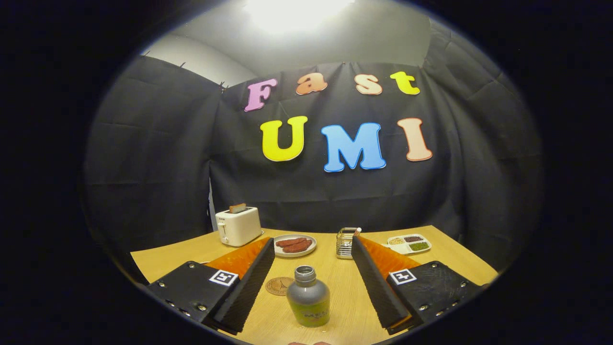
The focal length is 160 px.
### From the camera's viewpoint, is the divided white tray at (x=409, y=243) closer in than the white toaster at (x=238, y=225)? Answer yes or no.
yes

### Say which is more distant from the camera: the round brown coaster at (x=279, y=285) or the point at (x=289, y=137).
The farther one is the point at (x=289, y=137).

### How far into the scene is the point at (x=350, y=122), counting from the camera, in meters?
I'd say 0.797 meters.

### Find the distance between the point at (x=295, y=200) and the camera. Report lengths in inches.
It's about 33.6 inches away.

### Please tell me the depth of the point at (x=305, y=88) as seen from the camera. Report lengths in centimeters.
Its depth is about 90.2 centimeters.

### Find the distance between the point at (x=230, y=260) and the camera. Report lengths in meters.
0.090 meters, roughly.

